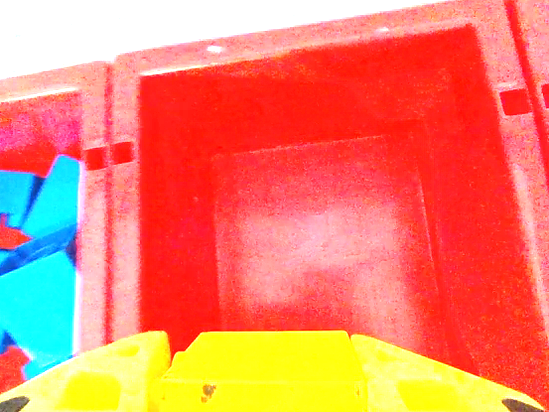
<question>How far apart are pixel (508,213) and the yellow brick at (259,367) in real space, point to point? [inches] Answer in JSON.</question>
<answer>{"result_in": 3.1}</answer>
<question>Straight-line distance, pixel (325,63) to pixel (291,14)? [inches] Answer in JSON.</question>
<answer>{"result_in": 4.1}</answer>
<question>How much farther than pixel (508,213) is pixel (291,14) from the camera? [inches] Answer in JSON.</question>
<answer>{"result_in": 4.1}</answer>
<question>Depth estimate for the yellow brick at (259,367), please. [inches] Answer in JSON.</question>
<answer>{"result_in": 2.7}</answer>
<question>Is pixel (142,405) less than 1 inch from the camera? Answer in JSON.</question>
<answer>{"result": false}</answer>
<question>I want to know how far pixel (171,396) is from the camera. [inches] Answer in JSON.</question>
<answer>{"result_in": 2.6}</answer>
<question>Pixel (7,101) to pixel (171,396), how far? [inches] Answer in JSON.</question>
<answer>{"result_in": 4.6}</answer>
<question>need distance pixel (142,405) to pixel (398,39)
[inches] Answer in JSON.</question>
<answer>{"result_in": 4.4}</answer>
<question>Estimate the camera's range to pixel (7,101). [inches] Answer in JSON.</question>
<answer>{"result_in": 5.0}</answer>
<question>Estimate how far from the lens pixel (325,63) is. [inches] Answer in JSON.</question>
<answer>{"result_in": 4.7}</answer>
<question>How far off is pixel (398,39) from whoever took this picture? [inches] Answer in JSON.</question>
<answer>{"result_in": 4.5}</answer>
